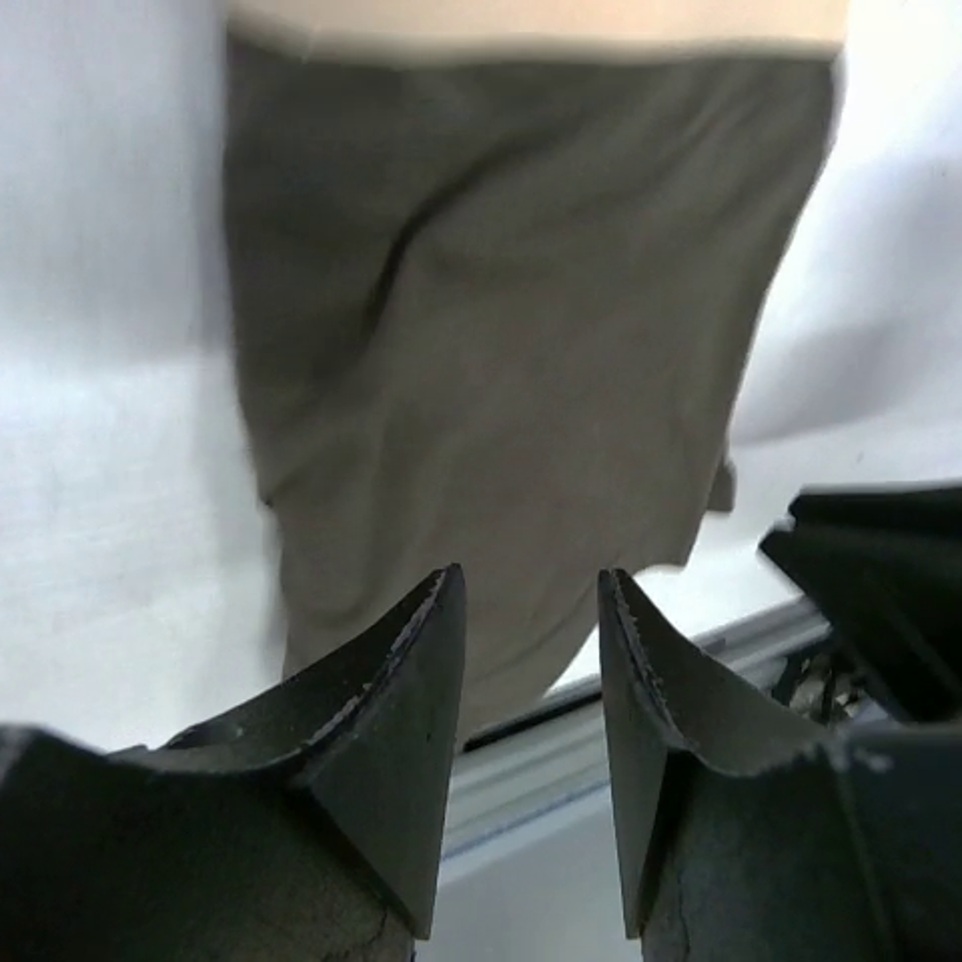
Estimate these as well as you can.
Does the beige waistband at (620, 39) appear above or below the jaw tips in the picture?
In the picture, the beige waistband at (620, 39) is above the jaw tips.

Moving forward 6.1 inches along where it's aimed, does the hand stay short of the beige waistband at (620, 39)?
No

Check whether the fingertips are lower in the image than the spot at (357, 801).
No.

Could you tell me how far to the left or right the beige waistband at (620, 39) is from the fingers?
Should be 17 millimeters right.

